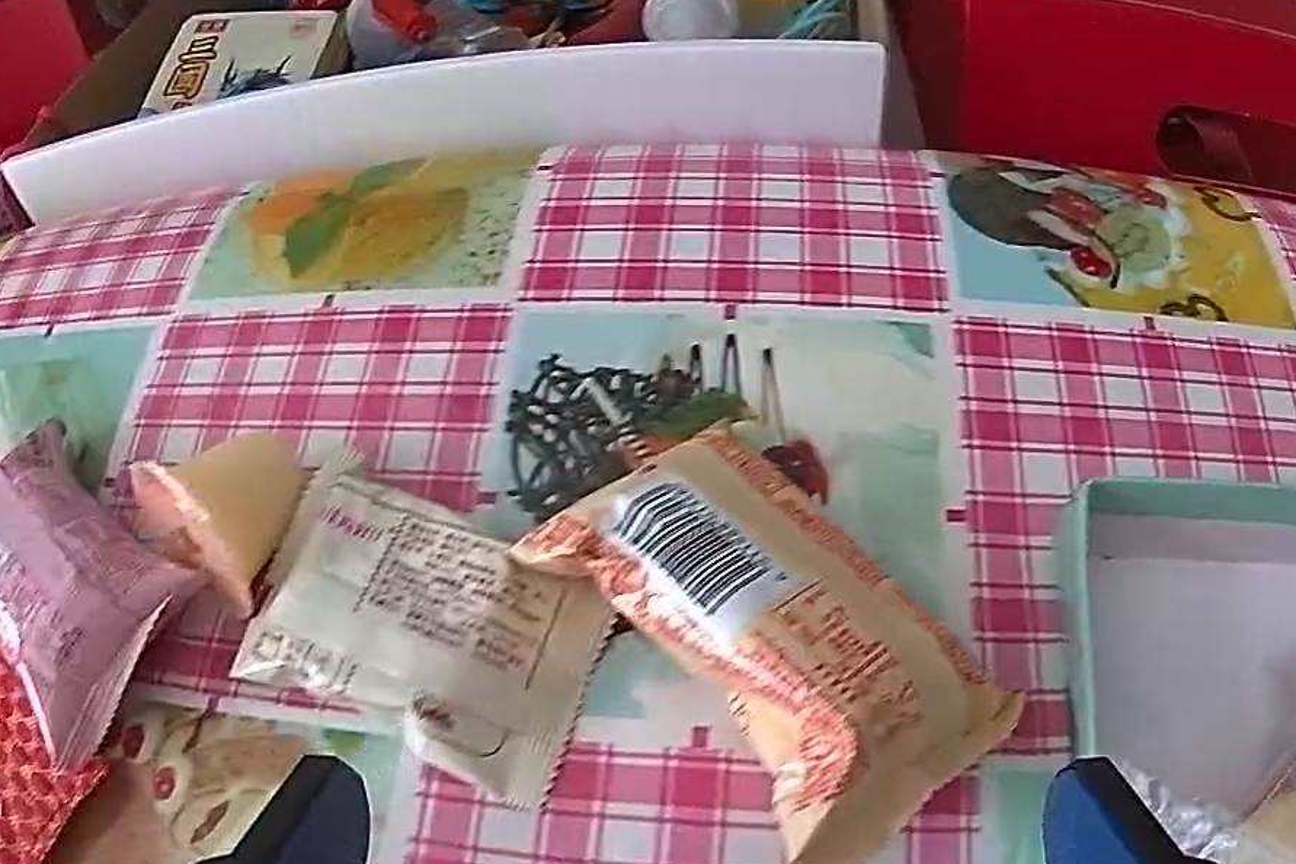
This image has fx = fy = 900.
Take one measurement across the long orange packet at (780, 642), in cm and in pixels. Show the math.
Actual size ~ 8.9 cm
Opposite edges: (637, 472), (920, 808)
Apparent size = sqrt((920 - 637)**2 + (808 - 472)**2) = 439 px
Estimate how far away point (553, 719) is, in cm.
19.5
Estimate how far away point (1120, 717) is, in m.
0.184
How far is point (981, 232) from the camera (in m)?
0.254
